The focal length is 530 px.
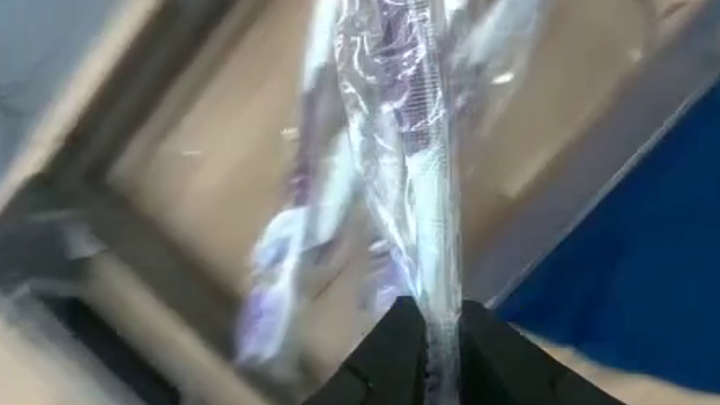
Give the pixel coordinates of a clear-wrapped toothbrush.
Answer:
[415, 140]

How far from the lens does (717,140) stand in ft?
0.718

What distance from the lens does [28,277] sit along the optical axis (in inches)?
10.64

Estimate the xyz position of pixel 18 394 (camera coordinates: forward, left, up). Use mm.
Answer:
(285, 183, -103)

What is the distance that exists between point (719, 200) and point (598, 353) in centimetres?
8.6

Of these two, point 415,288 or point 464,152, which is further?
point 464,152

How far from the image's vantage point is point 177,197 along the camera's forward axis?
27.2 cm

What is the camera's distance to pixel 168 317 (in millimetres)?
263

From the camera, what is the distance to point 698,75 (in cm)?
21.8

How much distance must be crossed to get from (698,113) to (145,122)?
0.848ft

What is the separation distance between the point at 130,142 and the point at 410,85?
0.658 ft

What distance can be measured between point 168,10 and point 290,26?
55mm

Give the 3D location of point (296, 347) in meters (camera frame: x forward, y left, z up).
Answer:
(0.256, 0.031, -0.071)

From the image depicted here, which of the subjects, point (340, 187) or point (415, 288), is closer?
point (415, 288)

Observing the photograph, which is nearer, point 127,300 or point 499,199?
point 499,199

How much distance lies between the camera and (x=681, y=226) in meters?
0.223

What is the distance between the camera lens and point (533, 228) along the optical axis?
23.2 cm

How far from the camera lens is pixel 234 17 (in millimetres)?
260
